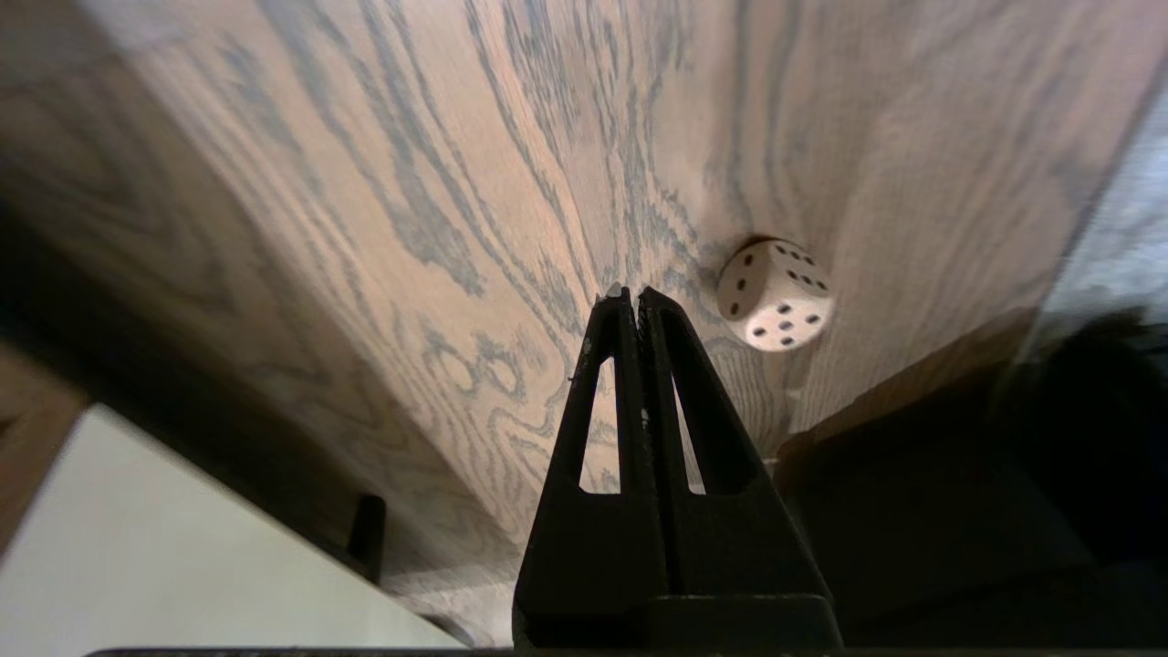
Operator: Width across the dice, please.
[A] 64 millimeters
[B] 17 millimeters
[C] 33 millimeters
Robot: A
Operator: For this image, determine the depth of the dice.
[A] 325 millimeters
[B] 712 millimeters
Robot: A
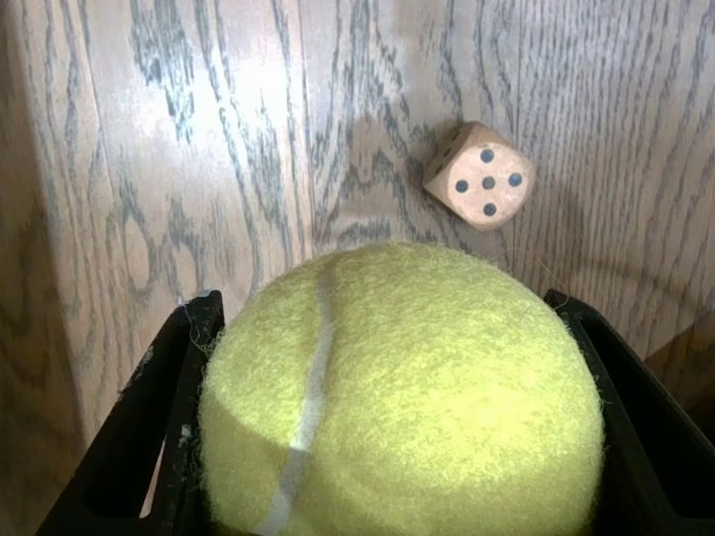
Operator: Width across the pale tan die, please.
[A] 34 millimeters
[B] 21 millimeters
[C] 55 millimeters
[D] 89 millimeters
Robot: C
Operator: For this image, determine the depth of the pale tan die.
[A] 369 millimeters
[B] 204 millimeters
Robot: A
